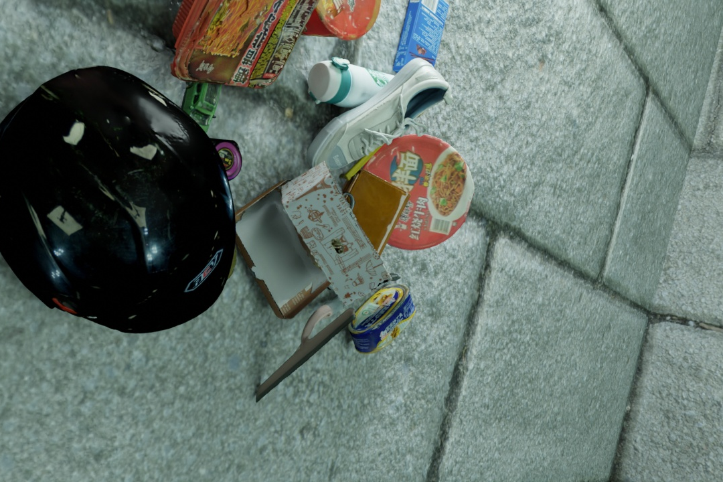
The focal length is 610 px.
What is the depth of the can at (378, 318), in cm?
109.3
